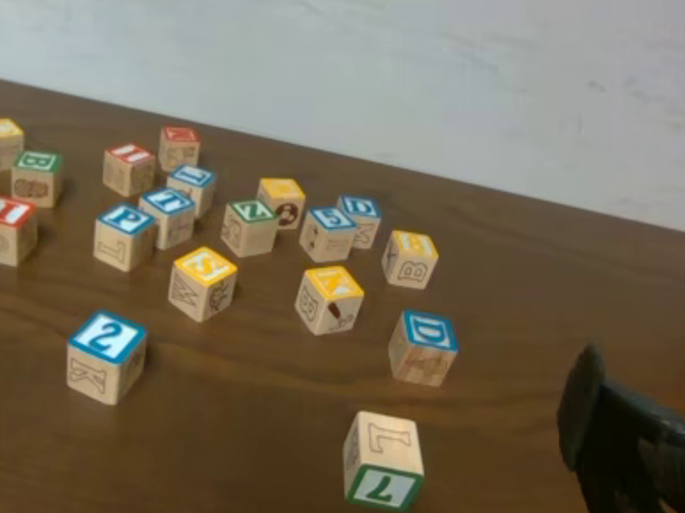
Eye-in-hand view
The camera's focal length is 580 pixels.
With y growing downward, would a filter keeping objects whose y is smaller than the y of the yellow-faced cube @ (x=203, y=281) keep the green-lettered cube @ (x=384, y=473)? no
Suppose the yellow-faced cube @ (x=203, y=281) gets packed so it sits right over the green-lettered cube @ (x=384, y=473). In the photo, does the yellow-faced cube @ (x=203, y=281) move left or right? right
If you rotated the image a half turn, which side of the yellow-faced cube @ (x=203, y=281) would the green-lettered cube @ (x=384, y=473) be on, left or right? left
